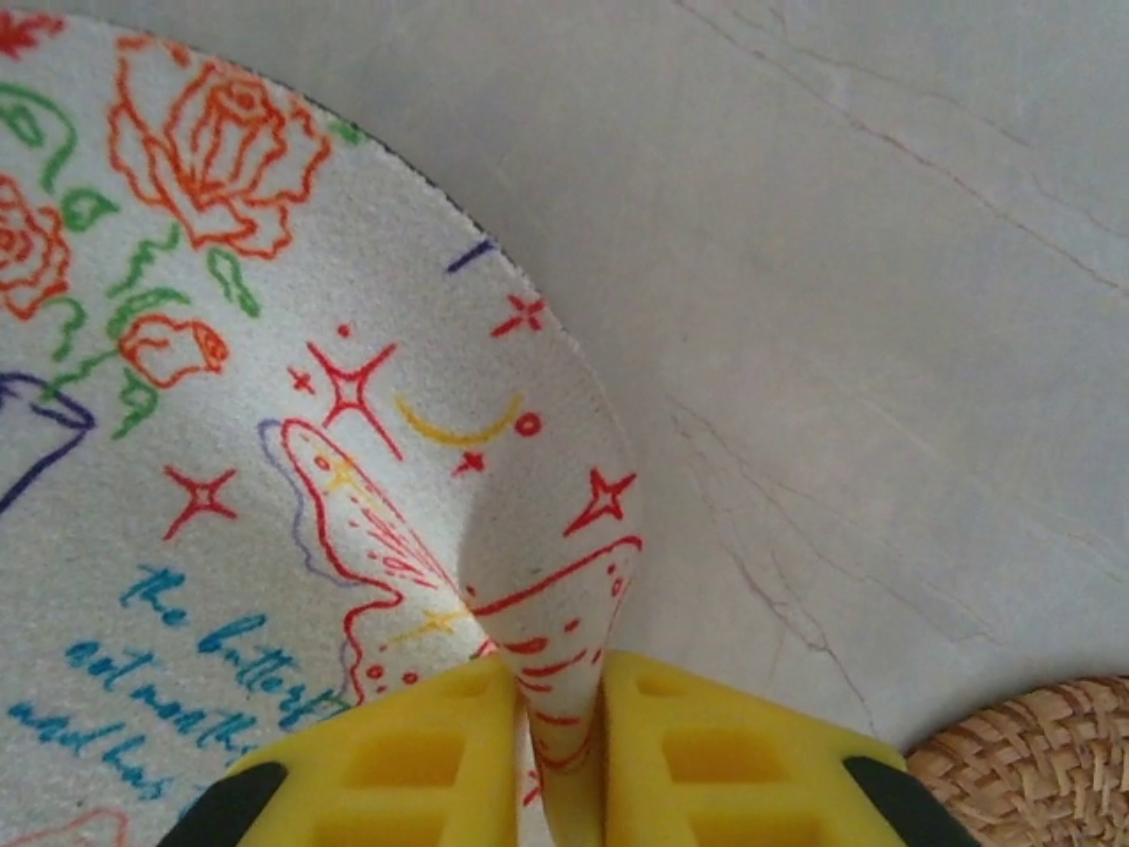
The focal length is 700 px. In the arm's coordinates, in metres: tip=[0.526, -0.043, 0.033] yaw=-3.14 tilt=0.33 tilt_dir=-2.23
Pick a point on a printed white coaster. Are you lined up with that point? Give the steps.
Printed white coaster: pixel (265, 442)
Going straight down, the gripper lands at: (560, 688)
Offset right in the picture ~ -0.035 m
Offset up in the picture ~ 0.035 m
Picture right, in the arm's axes = (cos(yaw), sin(yaw)) = (cos(-3.14), sin(-3.14)) = (-1.000, -0.002)
Picture up, in the arm's axes = (-sin(yaw), cos(yaw)) = (0.002, -1.000)
Move = offset right * picture right + offset up * picture up = -0.035 * (-1.000, -0.002) + 0.035 * (0.002, -1.000) = (0.035, -0.035) m
Goal = tip + move = (0.526, -0.043) + (0.035, -0.035) = (0.561, -0.078) m
Length of the move = sqrt(0.035**2 + (-0.035)**2) = 0.049 m
Lined up (within 0.02 m)? 0.049 >= 0.02, so no
